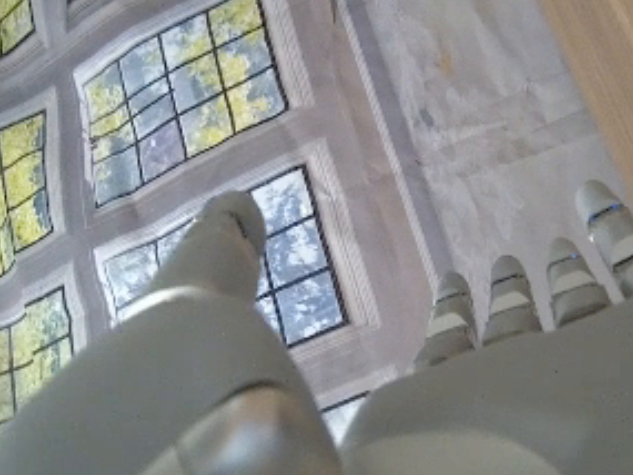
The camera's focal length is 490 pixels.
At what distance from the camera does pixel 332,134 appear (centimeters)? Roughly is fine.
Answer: 55cm.
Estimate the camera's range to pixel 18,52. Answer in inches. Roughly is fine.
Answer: 31in.
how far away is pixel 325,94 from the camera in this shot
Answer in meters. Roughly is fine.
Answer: 0.56m.
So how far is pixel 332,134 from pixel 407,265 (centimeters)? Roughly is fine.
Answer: 16cm.
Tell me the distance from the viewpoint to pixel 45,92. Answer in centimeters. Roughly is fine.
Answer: 76cm.
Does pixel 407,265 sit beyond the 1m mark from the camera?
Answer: No.
